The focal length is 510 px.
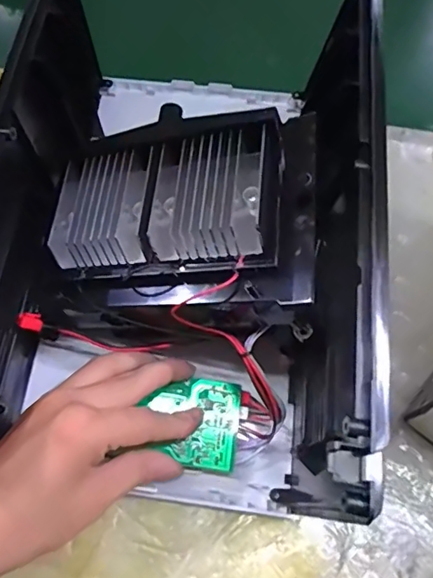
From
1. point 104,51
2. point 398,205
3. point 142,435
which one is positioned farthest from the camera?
point 104,51

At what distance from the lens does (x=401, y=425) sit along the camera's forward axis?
0.367 metres

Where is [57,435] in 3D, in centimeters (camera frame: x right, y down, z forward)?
(-8.4, 7.7, 26.3)

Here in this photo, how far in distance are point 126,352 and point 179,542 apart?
12.2 centimetres

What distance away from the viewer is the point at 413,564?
12.99 inches

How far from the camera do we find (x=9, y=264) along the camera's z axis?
311 millimetres

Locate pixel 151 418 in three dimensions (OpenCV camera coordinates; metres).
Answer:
(-0.039, 0.075, 0.299)

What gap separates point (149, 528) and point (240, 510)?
5.8cm

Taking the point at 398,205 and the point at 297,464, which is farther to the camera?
the point at 398,205

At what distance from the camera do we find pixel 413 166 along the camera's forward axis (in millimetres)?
449

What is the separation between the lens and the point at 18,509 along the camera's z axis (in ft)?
0.834

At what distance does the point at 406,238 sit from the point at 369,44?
16.2 cm

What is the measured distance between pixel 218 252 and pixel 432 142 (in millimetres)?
283

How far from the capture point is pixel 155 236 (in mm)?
320

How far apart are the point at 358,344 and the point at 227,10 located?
26.08 inches

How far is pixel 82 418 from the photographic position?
0.269 m

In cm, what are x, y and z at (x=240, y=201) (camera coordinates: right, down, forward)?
(1.2, -5.1, 29.5)

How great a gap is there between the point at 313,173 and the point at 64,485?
21.8 centimetres

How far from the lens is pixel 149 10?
716 mm

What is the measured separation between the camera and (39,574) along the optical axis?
30.8 centimetres

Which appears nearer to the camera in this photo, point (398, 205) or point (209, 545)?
point (209, 545)

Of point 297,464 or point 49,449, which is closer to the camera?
point 49,449

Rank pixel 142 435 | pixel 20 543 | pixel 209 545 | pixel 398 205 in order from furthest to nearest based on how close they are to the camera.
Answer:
pixel 398 205
pixel 209 545
pixel 142 435
pixel 20 543
